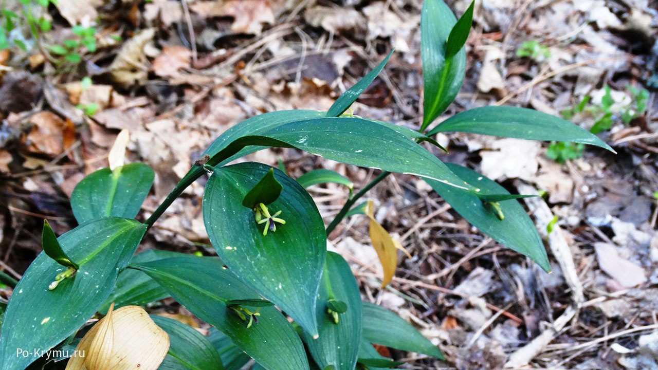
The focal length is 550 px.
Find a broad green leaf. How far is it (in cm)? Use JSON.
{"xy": [352, 147], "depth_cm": 19.7}
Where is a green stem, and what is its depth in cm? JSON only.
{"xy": [354, 201], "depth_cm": 31.7}
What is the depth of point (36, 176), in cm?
45.9
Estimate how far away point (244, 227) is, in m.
0.204
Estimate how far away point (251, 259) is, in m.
0.195
